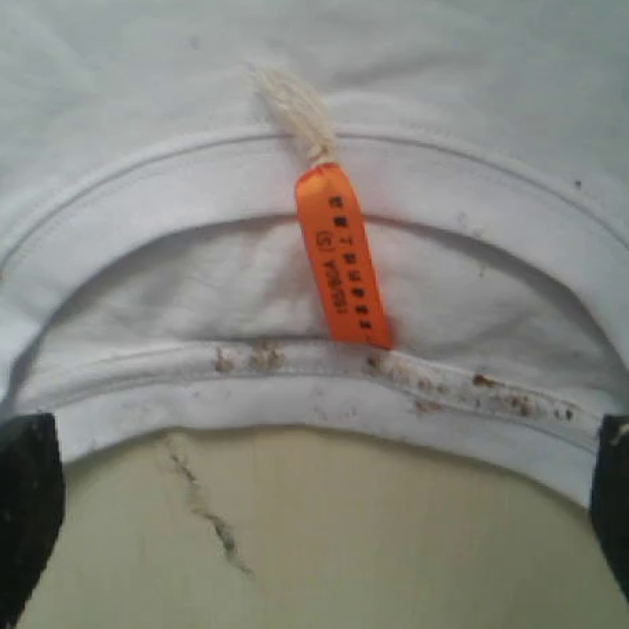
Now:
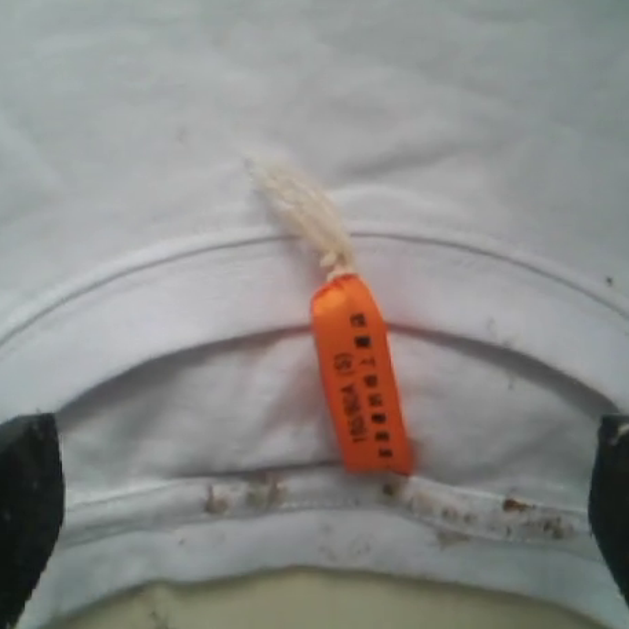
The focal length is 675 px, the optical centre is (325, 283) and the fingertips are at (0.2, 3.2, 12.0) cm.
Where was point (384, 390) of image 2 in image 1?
[362, 268]
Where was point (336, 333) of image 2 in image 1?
[317, 213]
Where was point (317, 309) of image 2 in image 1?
[300, 191]
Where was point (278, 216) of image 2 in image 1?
[276, 116]
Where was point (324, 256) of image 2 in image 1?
[310, 149]
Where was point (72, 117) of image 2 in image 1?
[102, 25]
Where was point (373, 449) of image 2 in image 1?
[354, 320]
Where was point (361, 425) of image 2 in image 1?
[342, 298]
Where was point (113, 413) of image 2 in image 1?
[137, 282]
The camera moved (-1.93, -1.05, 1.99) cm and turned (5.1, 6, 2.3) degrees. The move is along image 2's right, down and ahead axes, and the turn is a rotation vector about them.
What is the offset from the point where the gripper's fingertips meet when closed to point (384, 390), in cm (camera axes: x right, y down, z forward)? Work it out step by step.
Match in image 1: (362, 268)
Lens distortion: small
With the camera's turn undone = (362, 268) rotated by (-5.1, -6, -2.3) degrees = (292, 328)
Disparity in x = 292 - 384 = -92 px
Pixels from centre = 292 - 325 = -33 px
Depth = (focal length * move right - pixels from centre * move ahead) / disparity = (675 * (-1.93) - (-33) * 1.99) / (-92) = (-1302.75 - (-65.67)) / (-92) = -1237.08 / (-92) = 13.4 cm
Right of the camera = (x - centre x) * depth / focal length = (384 - 325) * 13.4 / 675 = 1.2 cm
Down from the camera = (y - centre y) * depth / focal length = (390 - 283) * 13.4 / 675 = 2.1 cm
Offset = (right, down, depth) - fingertips = (1.2, 2.1, 13.4) - (0.2, 3.2, 12.0) = (1.0, -1.1, 1.4) cm
Between the fingers? no
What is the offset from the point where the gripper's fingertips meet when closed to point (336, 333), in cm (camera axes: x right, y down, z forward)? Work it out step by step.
Match in image 1: (317, 213)
Lens distortion: small
With the camera's turn undone = (317, 213) rotated by (-5.1, -6, -2.3) degrees = (245, 275)
Disparity in x = 245 - 336 = -91 px
Pixels from centre = 245 - 325 = -80 px
Depth = (focal length * move right - pixels from centre * move ahead) / disparity = (675 * (-1.93) - (-80) * 1.99) / (-91) = (-1302.75 - (-159.2)) / (-91) = -1143.55 / (-91) = 12.6 cm
Right of the camera = (x - centre x) * depth / focal length = (336 - 325) * 12.6 / 675 = 0.2 cm
Down from the camera = (y - centre y) * depth / focal length = (333 - 283) * 12.6 / 675 = 0.9 cm
Offset = (right, down, depth) - fingertips = (0.2, 0.9, 12.6) - (0.2, 3.2, 12.0) = (0.0, -2.3, 0.6) cm
Between the fingers? no
